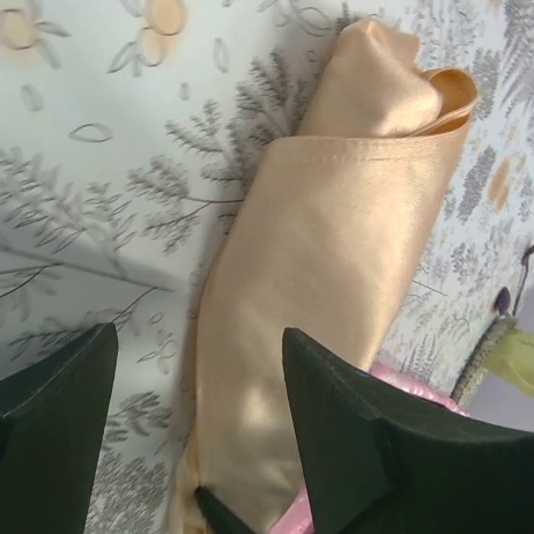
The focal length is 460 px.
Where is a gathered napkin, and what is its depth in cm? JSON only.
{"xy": [319, 257], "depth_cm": 16.2}
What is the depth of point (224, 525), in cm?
20.2
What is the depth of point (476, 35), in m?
0.257
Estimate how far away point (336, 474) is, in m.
0.091
